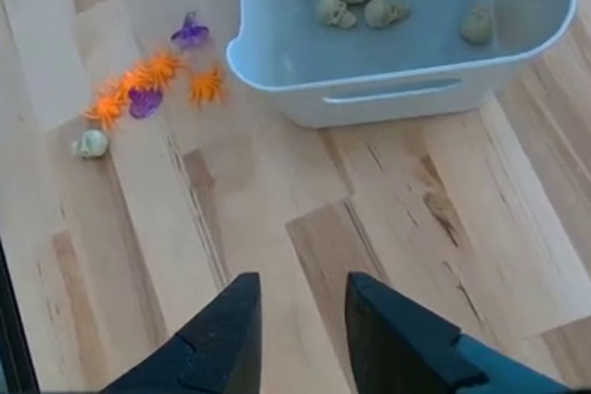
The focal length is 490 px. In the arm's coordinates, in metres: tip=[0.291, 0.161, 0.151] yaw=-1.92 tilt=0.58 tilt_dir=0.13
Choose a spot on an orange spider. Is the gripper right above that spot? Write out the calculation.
Orange spider: at (206, 82)
Where the gripper would land: (368, 286)
Offset right in the picture ≈ -0.094 m
Offset up in the picture ≈ 0.124 m
Picture right, in the arm's axes = (cos(yaw), sin(yaw)) = (cos(-1.92), sin(-1.92)) = (-0.342, -0.940)
Picture up, in the arm's axes = (-sin(yaw), cos(yaw)) = (0.940, -0.342)
Move = offset right × picture right + offset up × picture up = -0.094 × (-0.342, -0.940) + 0.124 × (0.940, -0.342) = (0.149, 0.046) m
New position = tip + move = (0.291, 0.161) + (0.149, 0.046) = (0.440, 0.207) m
Length of the move = √(0.149² + 0.046²) = 0.156 m
Lined up (within 0.02 m)? 0.156 ≥ 0.02, so no
